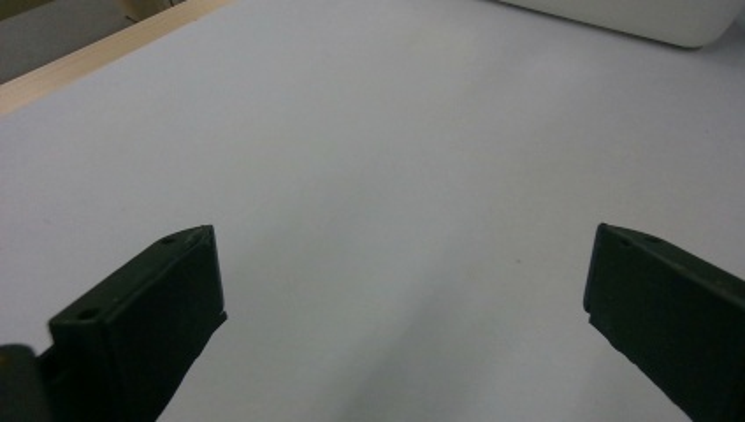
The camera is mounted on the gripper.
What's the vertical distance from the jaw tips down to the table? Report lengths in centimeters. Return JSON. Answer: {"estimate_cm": 7.6}
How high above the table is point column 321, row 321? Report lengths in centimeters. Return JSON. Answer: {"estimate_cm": 0.0}
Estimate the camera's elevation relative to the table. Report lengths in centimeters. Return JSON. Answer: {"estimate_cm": 17.2}
